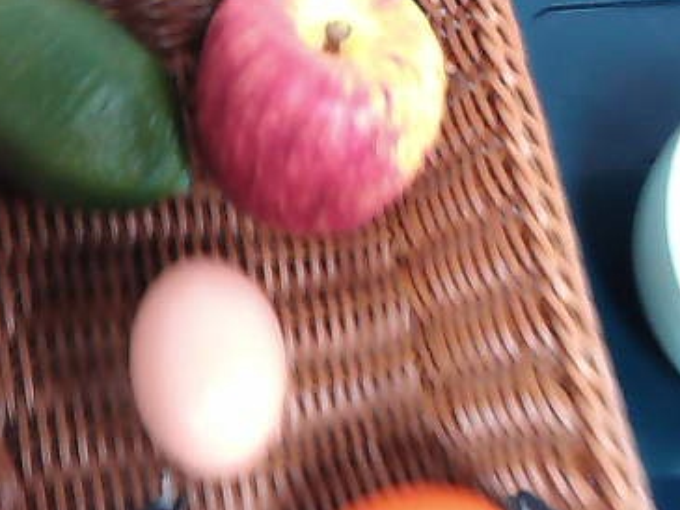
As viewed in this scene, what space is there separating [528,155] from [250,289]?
3.60 inches

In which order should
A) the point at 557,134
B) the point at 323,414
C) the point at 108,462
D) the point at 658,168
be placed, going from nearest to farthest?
1. the point at 108,462
2. the point at 323,414
3. the point at 658,168
4. the point at 557,134

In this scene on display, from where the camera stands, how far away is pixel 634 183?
336 millimetres

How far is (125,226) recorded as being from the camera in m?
0.270

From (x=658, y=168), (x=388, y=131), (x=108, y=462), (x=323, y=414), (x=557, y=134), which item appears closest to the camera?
(x=388, y=131)

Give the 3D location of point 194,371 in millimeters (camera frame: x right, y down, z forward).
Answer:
(-38, 31, 222)

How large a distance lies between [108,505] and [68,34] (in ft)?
0.433

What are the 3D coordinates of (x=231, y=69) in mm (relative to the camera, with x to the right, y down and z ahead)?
(-28, -48, 225)

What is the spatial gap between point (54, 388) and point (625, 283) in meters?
0.208

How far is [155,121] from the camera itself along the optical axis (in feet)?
0.779

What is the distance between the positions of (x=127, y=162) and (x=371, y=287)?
3.64 inches

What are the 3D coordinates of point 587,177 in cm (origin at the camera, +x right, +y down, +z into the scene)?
(9.6, -3.0, 33.1)

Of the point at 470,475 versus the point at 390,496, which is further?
the point at 470,475

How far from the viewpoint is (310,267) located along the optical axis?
282 mm

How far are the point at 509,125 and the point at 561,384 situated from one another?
0.257 feet

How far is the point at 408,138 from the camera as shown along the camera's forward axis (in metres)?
0.235

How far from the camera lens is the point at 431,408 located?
0.906ft

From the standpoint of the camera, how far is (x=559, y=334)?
0.241m

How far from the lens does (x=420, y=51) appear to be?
23.4 centimetres

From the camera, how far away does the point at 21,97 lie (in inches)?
8.66

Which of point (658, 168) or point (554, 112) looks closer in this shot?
point (658, 168)

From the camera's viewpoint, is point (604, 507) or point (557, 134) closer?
point (604, 507)
